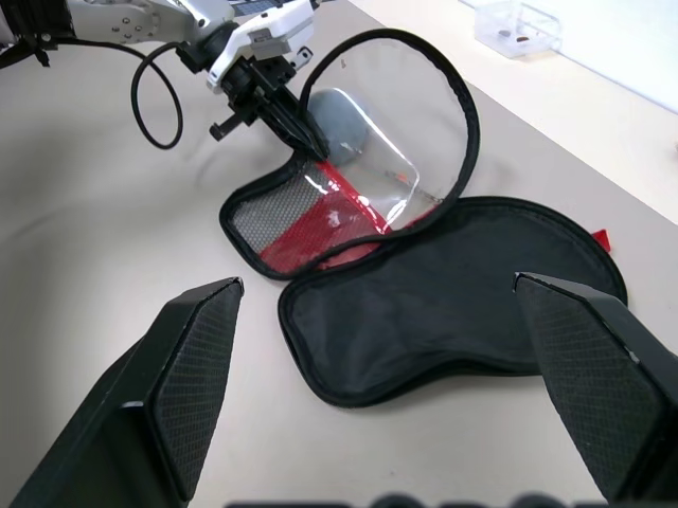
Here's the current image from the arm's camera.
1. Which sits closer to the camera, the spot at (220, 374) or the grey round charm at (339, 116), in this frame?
the spot at (220, 374)
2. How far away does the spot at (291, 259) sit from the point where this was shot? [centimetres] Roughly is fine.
approximately 35 centimetres
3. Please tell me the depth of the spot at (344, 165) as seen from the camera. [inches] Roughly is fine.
approximately 16 inches
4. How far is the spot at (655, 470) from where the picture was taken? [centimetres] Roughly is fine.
approximately 6 centimetres
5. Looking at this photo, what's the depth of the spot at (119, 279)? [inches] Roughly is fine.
approximately 13 inches
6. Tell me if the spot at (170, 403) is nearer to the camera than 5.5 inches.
yes
